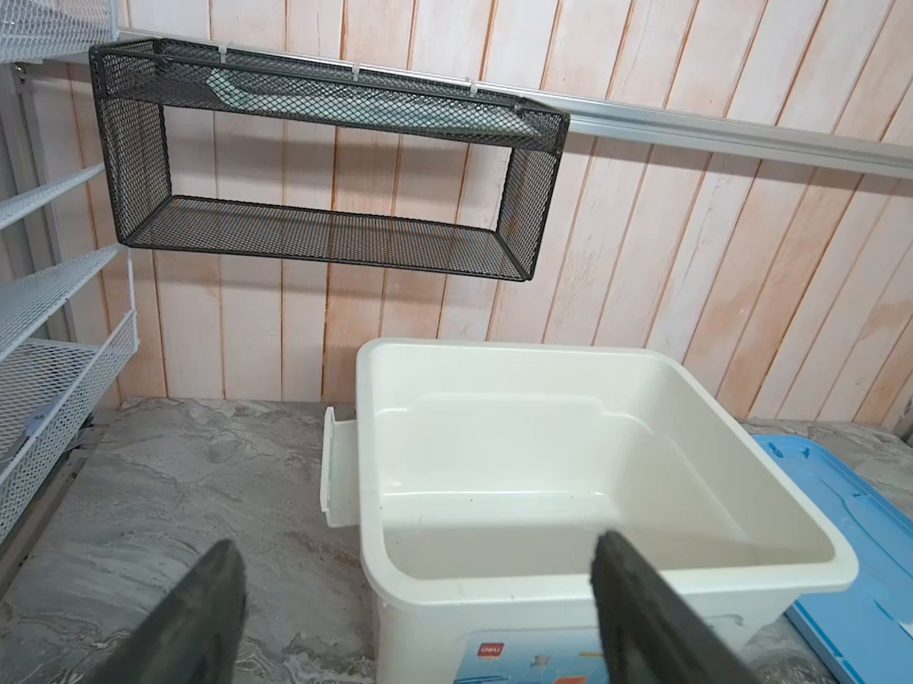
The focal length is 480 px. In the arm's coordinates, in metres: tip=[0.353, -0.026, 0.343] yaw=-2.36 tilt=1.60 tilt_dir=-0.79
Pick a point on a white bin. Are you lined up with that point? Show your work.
White bin: pixel (513, 449)
Going straight down, the gripper lands: below the image
Error right in the image ≈ 0.141 m
Error up in the image ≈ 0.331 m
Image right, in the arm's axes = (cos(yaw), sin(yaw)) = (cos(-2.36), sin(-2.36)) = (-0.710, -0.704)
Image up, in the arm's axes = (-sin(yaw), cos(yaw)) = (0.704, -0.710)
Move = error right × image right + error up × image up = 0.141 × (-0.710, -0.704) + 0.331 × (0.704, -0.710) = (0.133, -0.334) m
New position = tip + move = (0.353, -0.026) + (0.133, -0.334) = (0.486, -0.360) m
Distance to move = √(0.133² + (-0.334)²) = 0.360 m
Lined up (within 0.02 m)? 0.360 ≥ 0.02, so no
